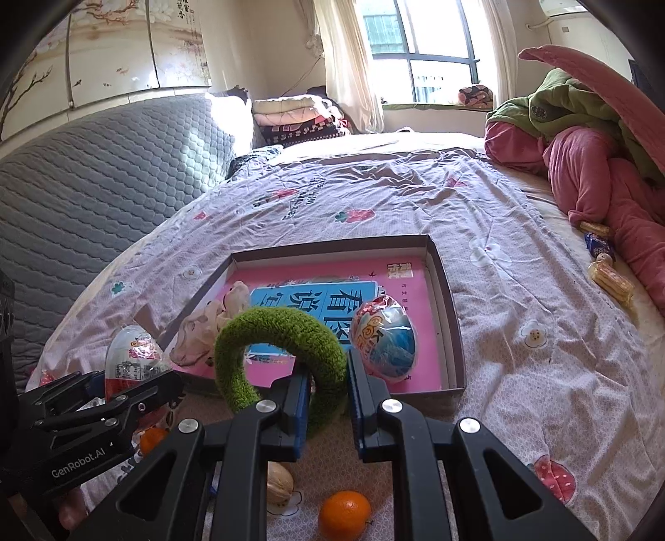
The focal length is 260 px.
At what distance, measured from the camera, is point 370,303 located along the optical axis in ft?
0.646

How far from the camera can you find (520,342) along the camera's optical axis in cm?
19.5

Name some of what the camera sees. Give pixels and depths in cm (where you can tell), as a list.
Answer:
- shallow cardboard box (450, 316): 20.6 cm
- wrapped toy egg (384, 337): 16.8 cm
- pink booklet (328, 274): 33.4 cm
- fuzzy green ring (282, 333)
- walnut (279, 482): 13.4 cm

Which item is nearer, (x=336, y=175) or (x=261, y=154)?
(x=336, y=175)

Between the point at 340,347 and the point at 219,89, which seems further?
the point at 219,89

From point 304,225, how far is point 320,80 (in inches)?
98.91

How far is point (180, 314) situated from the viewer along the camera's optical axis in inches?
11.05

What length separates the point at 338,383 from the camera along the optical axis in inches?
4.21

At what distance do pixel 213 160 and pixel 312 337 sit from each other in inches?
52.85

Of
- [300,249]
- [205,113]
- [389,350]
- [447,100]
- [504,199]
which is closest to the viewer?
[389,350]

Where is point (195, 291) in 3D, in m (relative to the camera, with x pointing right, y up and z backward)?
(-0.215, 0.000, -0.369)

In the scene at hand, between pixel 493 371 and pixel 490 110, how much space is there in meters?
3.089

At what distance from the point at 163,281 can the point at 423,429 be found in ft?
1.564

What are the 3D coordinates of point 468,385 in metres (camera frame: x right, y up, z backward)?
(0.112, -0.076, -0.174)

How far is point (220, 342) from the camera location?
0.118m

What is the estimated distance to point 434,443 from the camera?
0.061 m

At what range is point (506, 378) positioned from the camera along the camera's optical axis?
17.4 cm

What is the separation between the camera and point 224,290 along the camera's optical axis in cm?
35.6
